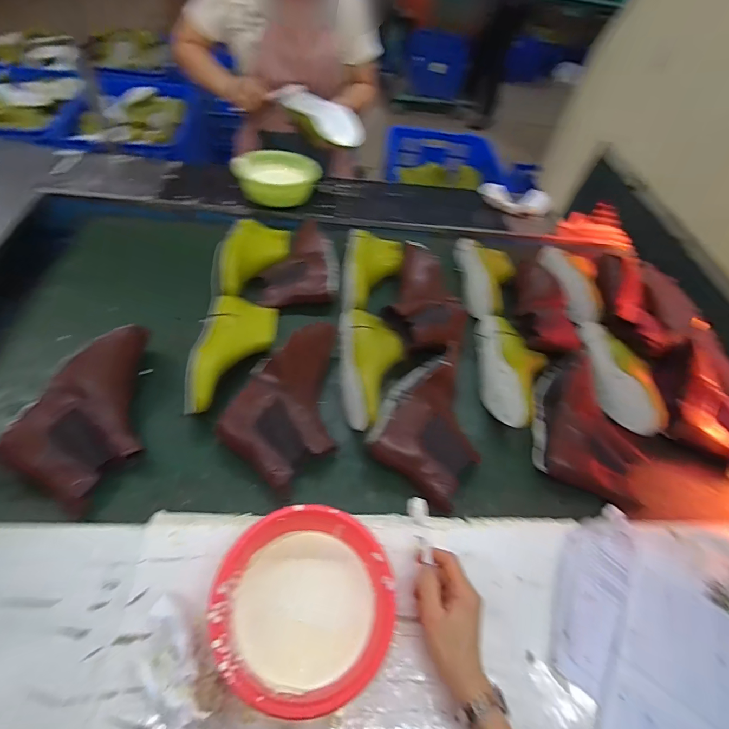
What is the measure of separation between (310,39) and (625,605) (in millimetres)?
1377

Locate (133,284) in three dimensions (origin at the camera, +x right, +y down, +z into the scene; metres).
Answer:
(-0.618, -0.214, 1.073)

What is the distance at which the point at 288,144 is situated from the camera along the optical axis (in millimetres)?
1195

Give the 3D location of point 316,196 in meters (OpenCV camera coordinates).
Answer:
(-0.126, -0.442, 1.058)

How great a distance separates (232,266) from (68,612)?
1.946 ft

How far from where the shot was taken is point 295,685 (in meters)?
0.410

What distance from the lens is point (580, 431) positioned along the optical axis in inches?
26.46

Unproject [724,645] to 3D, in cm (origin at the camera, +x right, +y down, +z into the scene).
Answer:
(46.2, 36.1, 51.5)

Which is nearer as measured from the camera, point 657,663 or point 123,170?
point 657,663

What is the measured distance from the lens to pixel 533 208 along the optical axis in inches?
43.81

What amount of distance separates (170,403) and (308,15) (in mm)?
1034

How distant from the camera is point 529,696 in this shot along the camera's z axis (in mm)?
466

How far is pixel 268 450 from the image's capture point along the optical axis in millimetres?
583

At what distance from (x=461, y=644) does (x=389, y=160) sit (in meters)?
1.633

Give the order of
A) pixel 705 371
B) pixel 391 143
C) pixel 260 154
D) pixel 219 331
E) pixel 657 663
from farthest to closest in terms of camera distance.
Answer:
1. pixel 391 143
2. pixel 260 154
3. pixel 705 371
4. pixel 219 331
5. pixel 657 663

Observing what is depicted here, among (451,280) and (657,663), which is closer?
(657,663)

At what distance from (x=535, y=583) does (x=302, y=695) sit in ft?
1.041

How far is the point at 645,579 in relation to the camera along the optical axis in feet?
1.794

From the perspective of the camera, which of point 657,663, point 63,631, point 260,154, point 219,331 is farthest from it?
point 260,154

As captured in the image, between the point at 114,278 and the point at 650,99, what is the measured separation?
4.186 feet

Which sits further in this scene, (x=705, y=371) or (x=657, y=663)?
(x=705, y=371)

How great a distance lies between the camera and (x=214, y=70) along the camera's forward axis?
1104mm

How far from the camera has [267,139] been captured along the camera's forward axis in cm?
119.1
